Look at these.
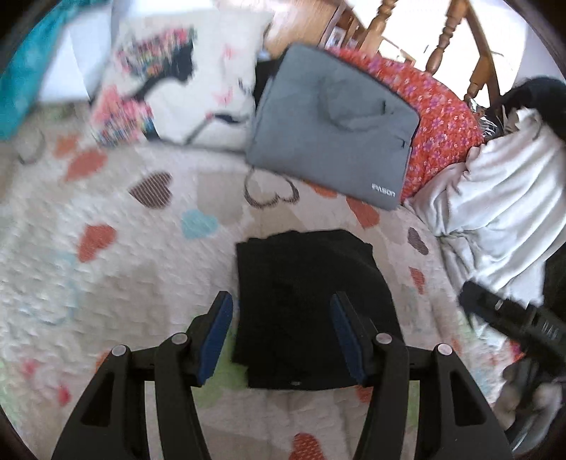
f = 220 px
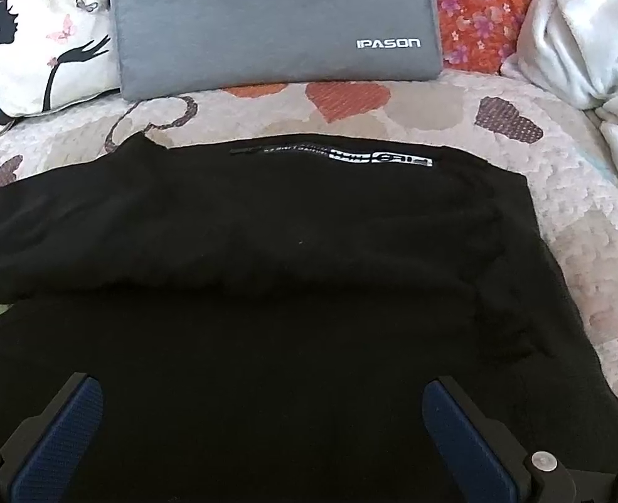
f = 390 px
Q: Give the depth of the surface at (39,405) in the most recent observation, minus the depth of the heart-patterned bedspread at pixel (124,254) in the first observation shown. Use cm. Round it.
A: -5 centimeters
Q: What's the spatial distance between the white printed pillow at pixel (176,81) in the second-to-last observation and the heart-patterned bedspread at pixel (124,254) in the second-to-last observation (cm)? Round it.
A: roughly 30 centimeters
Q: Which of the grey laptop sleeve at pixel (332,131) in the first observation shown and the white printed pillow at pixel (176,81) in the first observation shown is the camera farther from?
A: the grey laptop sleeve
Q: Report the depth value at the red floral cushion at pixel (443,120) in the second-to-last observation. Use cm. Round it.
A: roughly 41 centimeters
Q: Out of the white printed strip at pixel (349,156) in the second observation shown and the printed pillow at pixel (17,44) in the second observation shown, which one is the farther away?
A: the printed pillow
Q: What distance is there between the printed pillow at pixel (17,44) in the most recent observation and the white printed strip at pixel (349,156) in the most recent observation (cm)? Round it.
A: roughly 45 centimeters
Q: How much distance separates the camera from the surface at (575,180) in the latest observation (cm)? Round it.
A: roughly 27 centimeters
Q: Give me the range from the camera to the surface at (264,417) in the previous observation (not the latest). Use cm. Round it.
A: roughly 15 centimeters
